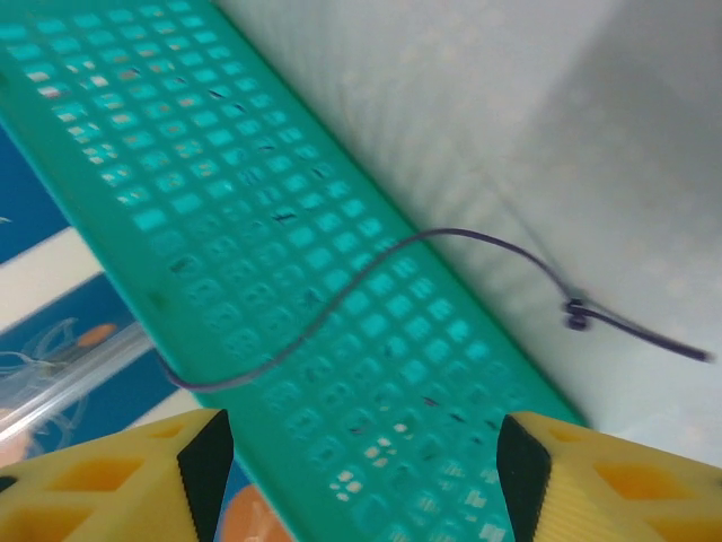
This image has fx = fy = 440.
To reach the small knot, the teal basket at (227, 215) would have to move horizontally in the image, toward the right.
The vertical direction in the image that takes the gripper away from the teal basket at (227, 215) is down.
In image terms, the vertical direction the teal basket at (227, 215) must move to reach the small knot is down.
